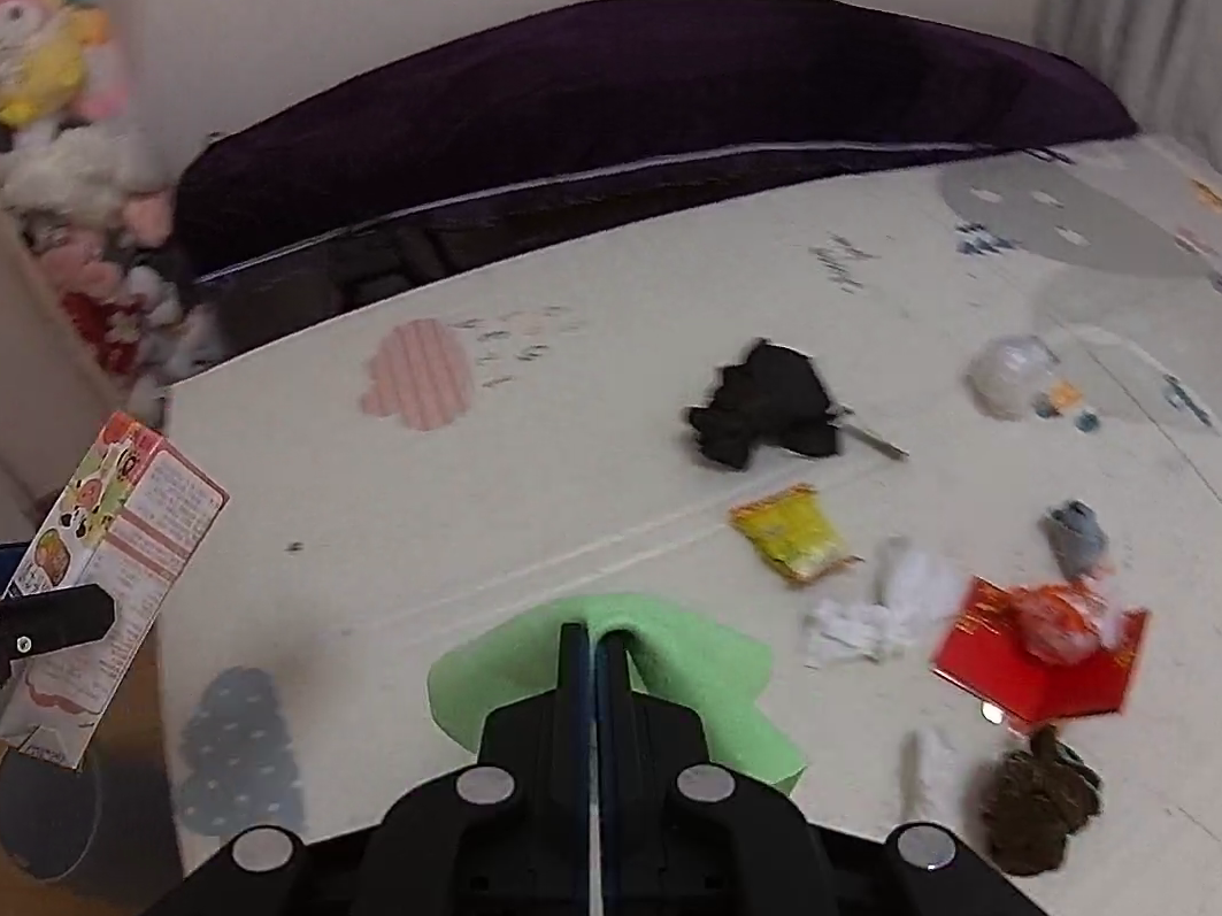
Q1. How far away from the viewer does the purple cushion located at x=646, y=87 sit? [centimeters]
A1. Approx. 72.7 centimeters

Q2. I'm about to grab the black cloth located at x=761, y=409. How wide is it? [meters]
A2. Approx. 0.076 meters

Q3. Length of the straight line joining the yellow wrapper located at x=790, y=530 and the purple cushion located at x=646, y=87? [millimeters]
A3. Approx. 548 millimeters

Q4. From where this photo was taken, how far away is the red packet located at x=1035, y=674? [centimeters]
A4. Approx. 40.5 centimeters

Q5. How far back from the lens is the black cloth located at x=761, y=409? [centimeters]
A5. Approx. 50.4 centimeters

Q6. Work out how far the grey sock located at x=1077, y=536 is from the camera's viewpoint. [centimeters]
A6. Approx. 43.0 centimeters

